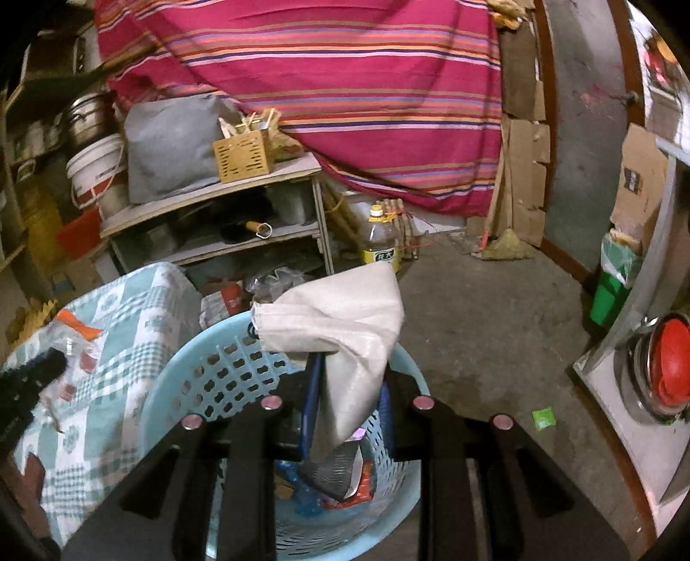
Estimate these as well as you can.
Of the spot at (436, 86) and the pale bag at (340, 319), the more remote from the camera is the spot at (436, 86).
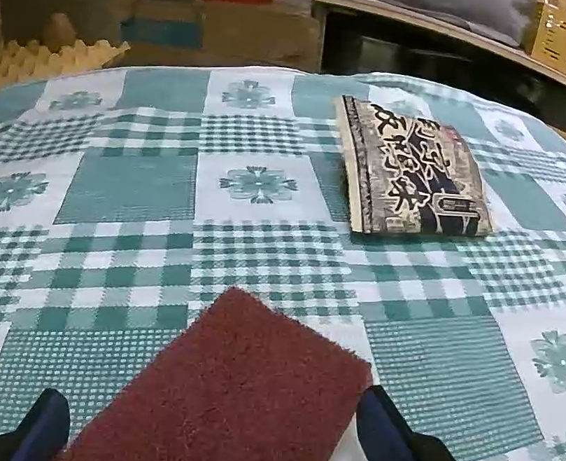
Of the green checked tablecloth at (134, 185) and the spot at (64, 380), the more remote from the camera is the green checked tablecloth at (134, 185).
